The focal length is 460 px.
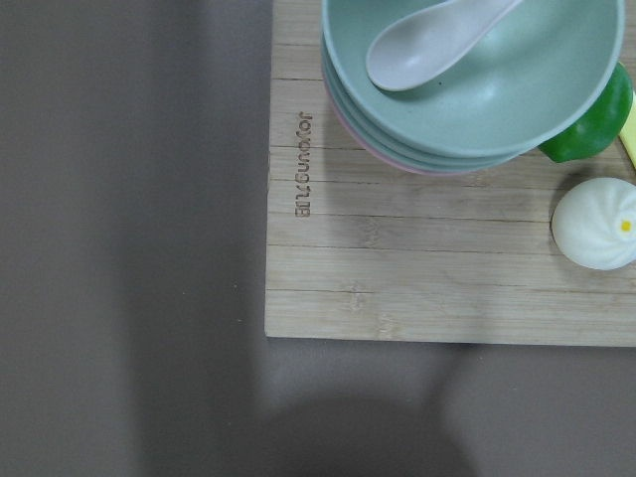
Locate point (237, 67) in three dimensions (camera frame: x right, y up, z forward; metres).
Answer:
(-0.058, 0.119, 0.323)

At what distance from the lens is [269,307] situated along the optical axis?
0.32m

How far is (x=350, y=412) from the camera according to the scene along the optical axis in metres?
0.33

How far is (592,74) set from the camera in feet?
0.69

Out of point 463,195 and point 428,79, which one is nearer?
point 428,79

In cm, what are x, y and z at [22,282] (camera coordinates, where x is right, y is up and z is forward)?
(-21.4, -3.3, 33.1)

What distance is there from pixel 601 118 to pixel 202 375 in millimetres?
308

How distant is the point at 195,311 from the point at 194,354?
0.03 meters

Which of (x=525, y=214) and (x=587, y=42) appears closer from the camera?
(x=587, y=42)

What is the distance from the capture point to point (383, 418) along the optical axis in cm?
33.4

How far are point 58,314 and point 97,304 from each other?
0.099 ft

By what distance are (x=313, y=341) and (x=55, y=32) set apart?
28.6 cm

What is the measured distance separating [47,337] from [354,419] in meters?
0.23

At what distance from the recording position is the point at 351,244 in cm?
31.6

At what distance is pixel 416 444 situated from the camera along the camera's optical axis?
335mm

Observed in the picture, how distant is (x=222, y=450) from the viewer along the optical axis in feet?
1.10

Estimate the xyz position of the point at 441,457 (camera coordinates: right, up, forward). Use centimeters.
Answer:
(8.9, -16.1, 33.5)

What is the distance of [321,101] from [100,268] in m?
0.20

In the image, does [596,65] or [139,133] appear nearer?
[596,65]

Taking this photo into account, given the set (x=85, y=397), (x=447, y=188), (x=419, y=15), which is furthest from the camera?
(x=85, y=397)

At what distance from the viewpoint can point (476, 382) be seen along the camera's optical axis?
1.088 ft

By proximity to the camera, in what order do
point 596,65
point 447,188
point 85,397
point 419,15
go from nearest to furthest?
point 596,65 < point 419,15 < point 447,188 < point 85,397

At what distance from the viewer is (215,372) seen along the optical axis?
33.3 centimetres
